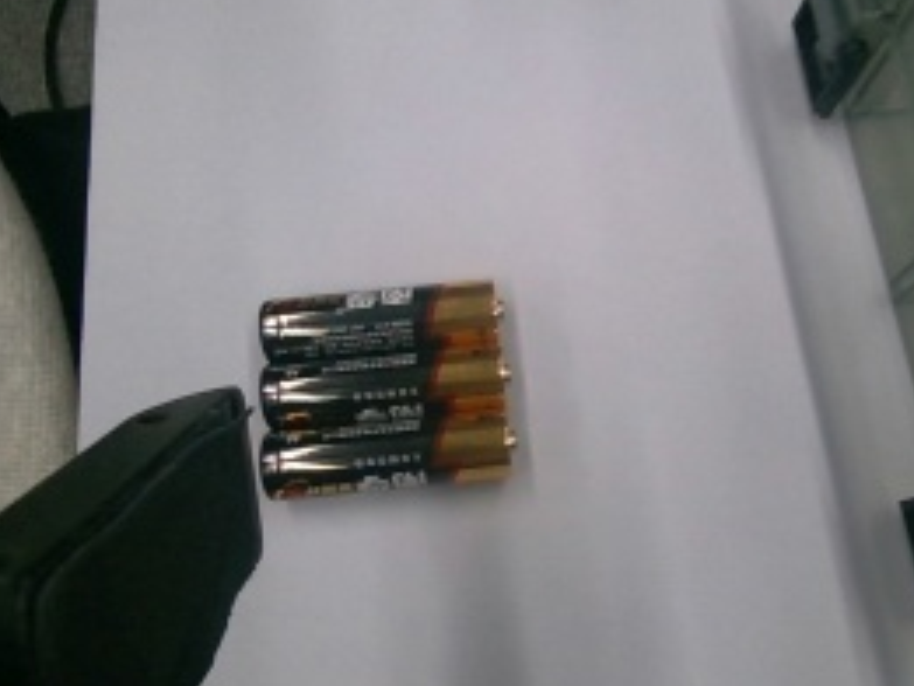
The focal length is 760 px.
**Can you estimate how wide the battery near [386, 320] actually is?**
My estimate is 1.2 centimetres.

**From where this photo was taken, how far away is the battery near [386, 320]?**
Close to 15.5 centimetres.

**Please estimate the real-world length of the battery near [386, 320], taking its longest visible dimension.**
Around 4.9 centimetres long.

